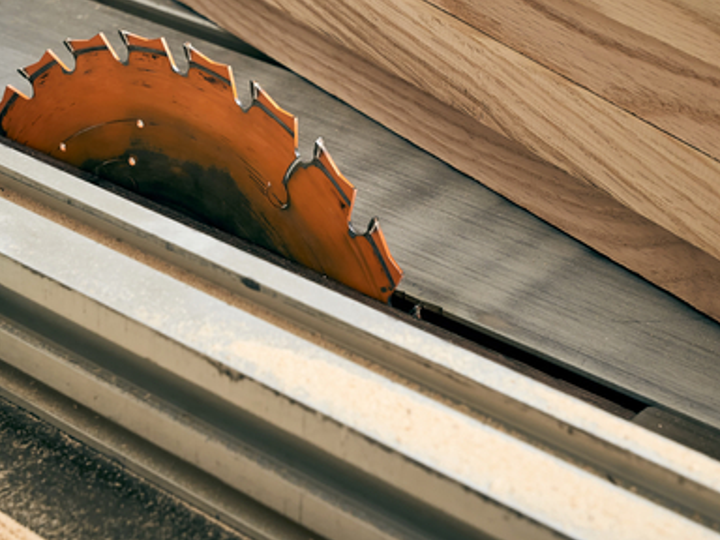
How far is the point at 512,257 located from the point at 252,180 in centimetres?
22

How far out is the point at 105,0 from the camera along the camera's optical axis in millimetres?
1410

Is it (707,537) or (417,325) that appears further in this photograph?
(417,325)

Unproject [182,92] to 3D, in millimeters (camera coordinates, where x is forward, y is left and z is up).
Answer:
(959, 127, 127)

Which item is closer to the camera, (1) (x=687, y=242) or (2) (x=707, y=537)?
(2) (x=707, y=537)

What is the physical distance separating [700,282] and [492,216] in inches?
6.9

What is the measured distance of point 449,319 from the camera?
0.98 m

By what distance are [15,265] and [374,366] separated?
228mm

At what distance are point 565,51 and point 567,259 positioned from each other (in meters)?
0.16

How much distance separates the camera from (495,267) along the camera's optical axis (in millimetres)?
1038

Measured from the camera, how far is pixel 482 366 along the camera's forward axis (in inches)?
31.2

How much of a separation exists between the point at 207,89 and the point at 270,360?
0.26 metres

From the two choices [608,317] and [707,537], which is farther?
[608,317]

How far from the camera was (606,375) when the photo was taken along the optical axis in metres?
0.94

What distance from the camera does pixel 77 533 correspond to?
779mm

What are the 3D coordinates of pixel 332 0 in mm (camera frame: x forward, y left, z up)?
(1188, 24, 238)

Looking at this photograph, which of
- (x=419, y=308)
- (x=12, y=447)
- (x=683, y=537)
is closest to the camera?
(x=683, y=537)

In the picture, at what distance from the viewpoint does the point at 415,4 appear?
1.11 meters

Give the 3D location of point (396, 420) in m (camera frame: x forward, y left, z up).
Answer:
(0.73, -0.02, -0.08)

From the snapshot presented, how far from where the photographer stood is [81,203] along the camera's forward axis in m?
0.90

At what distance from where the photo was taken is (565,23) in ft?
3.24

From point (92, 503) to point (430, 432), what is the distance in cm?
21

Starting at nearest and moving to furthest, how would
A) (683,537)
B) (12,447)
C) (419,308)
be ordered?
(683,537)
(12,447)
(419,308)
